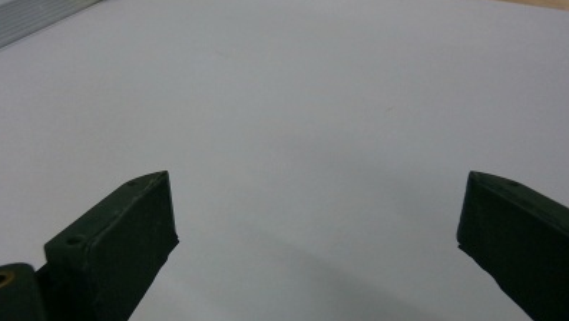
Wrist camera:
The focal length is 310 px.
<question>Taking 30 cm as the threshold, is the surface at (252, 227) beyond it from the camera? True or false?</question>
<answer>false</answer>
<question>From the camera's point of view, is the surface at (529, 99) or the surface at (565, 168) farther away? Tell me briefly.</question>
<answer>the surface at (529, 99)</answer>
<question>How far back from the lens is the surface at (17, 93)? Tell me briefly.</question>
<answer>It's about 24.8 cm away.</answer>
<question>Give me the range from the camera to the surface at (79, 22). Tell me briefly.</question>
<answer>Looks like 32.5 cm.</answer>
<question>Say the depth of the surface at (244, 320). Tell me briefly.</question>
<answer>It's about 13.8 cm away.</answer>
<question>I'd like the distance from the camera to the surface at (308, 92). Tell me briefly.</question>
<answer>23.7 cm from the camera.</answer>
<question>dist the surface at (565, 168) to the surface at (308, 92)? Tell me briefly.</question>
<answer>Roughly 16.8 cm in a straight line.</answer>
